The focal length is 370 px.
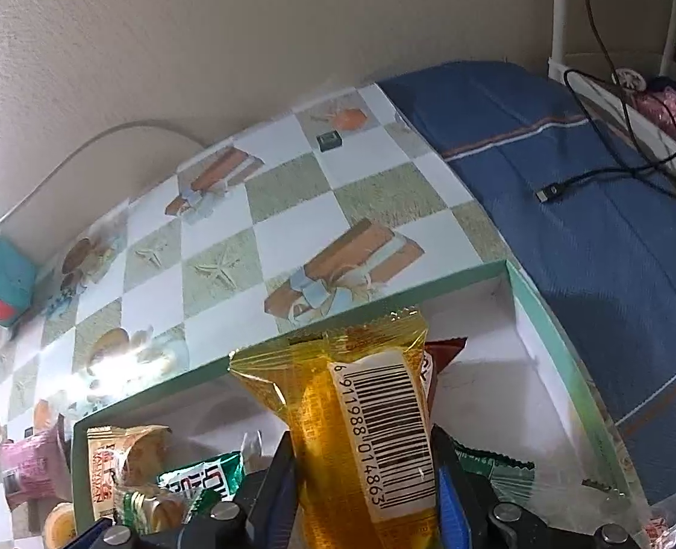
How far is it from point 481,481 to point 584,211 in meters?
0.223

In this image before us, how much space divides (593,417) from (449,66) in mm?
404

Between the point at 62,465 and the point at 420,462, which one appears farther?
the point at 62,465

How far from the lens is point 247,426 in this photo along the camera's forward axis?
19.1 centimetres

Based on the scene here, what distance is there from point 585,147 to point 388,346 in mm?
279

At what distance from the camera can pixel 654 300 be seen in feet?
0.565

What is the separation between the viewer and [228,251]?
27.6cm

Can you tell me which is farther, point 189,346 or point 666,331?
point 189,346

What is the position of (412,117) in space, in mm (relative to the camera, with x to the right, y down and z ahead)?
(66, -151, 324)

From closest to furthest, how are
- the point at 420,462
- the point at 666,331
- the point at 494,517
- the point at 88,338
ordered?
the point at 494,517 → the point at 420,462 → the point at 666,331 → the point at 88,338

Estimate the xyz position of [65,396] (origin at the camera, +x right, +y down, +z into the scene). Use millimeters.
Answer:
(-240, 91, 245)

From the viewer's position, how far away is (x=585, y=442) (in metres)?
0.133

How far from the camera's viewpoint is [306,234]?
262mm

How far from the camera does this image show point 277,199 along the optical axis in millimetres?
295

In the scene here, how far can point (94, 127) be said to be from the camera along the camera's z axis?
31.0 centimetres

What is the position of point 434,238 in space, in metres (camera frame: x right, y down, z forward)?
(0.062, -0.024, 0.233)

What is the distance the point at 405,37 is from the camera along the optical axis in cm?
35.3

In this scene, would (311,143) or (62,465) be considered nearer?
(62,465)

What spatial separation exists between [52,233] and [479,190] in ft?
1.543

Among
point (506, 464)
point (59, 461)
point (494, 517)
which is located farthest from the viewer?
point (59, 461)

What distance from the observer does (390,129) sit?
0.313 meters

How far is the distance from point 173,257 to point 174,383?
135mm

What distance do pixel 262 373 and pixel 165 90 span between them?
34.0cm
